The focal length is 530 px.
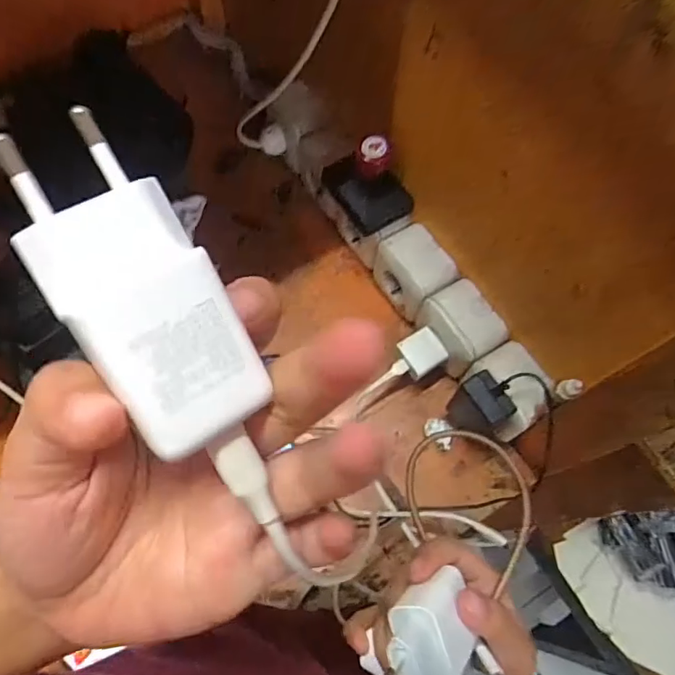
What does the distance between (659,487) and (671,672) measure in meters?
0.536

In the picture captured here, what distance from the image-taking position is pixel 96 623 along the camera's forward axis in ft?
0.489

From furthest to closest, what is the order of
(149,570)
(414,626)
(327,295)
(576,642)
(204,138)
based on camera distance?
(576,642) > (204,138) > (327,295) > (414,626) > (149,570)

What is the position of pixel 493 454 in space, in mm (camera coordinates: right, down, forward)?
(165, 127, 564)

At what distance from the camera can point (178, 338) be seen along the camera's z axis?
0.115 m

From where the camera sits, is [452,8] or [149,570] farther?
[452,8]

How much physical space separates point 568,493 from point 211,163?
0.602 m

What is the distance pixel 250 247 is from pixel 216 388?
22.22 inches

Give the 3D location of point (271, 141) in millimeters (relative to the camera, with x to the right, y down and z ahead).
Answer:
(-83, -237, 666)

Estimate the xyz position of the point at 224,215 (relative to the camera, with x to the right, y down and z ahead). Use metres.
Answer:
(-0.145, -0.152, 0.677)

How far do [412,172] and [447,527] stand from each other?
1.248 ft

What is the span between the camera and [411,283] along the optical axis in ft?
1.889

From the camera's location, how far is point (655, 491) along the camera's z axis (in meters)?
0.480

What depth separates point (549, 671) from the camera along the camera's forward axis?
3.787 feet

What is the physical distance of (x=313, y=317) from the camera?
626 millimetres

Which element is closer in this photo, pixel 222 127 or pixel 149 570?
pixel 149 570

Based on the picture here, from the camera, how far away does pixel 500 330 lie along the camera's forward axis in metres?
0.537

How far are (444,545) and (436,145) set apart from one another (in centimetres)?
40.8

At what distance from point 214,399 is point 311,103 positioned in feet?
1.968

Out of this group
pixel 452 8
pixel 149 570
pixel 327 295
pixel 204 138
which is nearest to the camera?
pixel 149 570

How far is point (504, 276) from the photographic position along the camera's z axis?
1.737 ft

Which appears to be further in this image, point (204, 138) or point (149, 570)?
point (204, 138)

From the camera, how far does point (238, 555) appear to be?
140 mm
